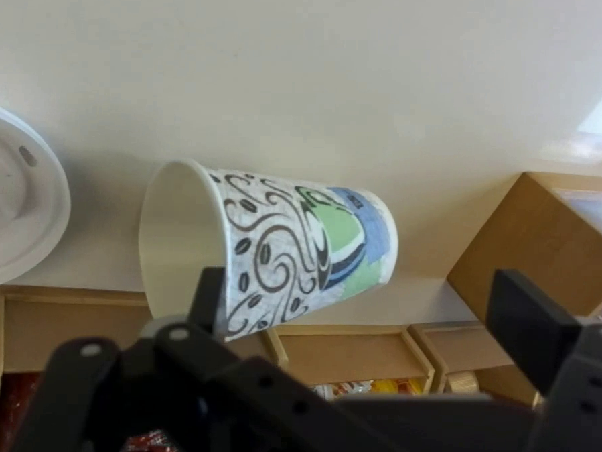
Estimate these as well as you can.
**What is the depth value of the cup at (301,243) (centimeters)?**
21.2

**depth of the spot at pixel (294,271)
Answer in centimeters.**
21.0

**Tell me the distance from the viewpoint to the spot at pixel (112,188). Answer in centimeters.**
22.6

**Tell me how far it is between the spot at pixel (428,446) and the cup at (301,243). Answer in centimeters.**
13.2

